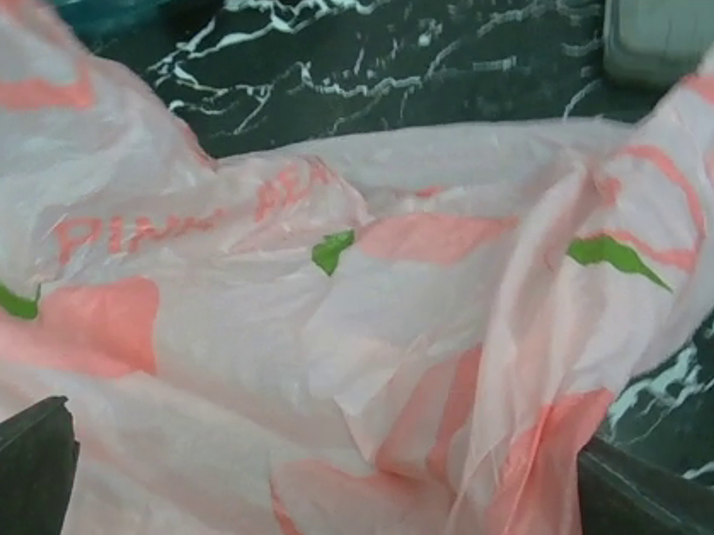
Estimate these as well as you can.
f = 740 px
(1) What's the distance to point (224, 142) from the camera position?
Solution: roughly 19.3 in
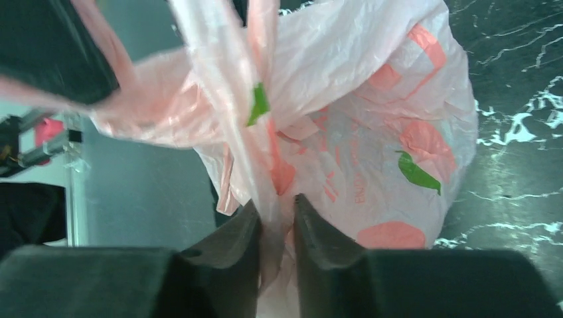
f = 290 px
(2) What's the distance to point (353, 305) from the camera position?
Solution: roughly 1.6 in
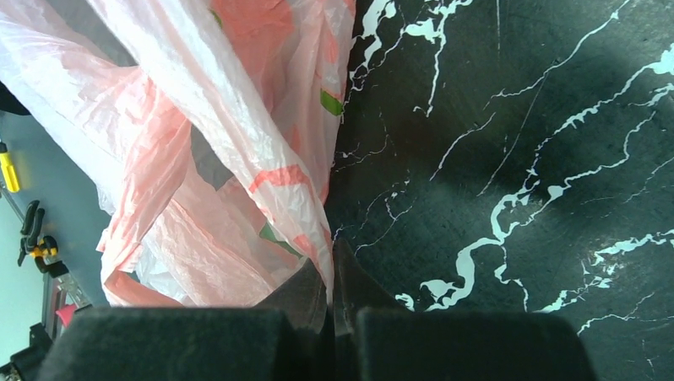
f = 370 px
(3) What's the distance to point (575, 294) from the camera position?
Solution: roughly 7.8 in
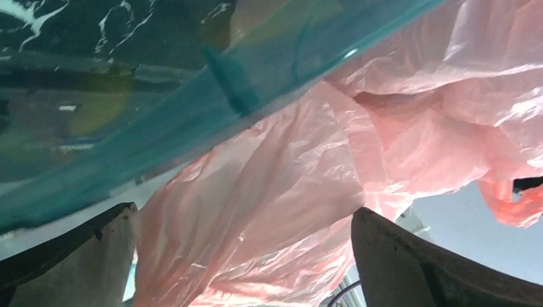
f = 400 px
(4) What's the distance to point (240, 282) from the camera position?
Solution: roughly 5.4 in
